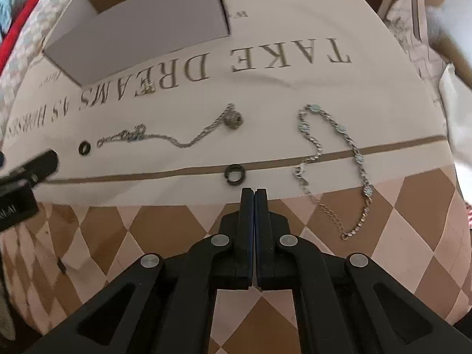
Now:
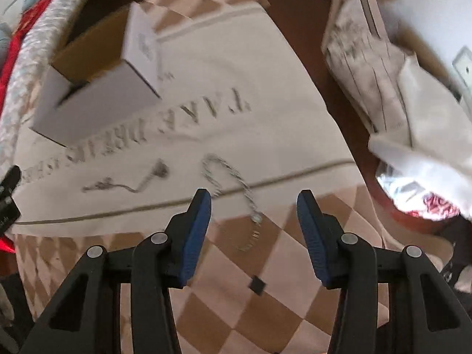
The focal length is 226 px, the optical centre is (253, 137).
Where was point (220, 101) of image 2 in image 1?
[314, 47]
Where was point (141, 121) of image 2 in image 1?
[202, 57]
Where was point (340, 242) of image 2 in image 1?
on the gripper
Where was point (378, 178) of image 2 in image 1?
hidden
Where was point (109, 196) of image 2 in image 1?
[141, 152]
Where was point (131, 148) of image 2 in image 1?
[183, 89]
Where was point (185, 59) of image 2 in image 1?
[262, 1]
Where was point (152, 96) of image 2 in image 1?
[221, 28]
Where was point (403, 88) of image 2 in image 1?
[443, 92]
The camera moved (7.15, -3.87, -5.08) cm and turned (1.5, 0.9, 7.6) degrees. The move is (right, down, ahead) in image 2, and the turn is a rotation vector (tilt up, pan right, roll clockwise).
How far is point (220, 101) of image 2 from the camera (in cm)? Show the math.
Same point in image 1: (314, 47)
Lens distortion: too large to triangulate
Depth ≈ 22.5 cm
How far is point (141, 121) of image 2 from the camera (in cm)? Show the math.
Same point in image 1: (202, 57)
Lens distortion: too large to triangulate
Depth ≈ 23.3 cm
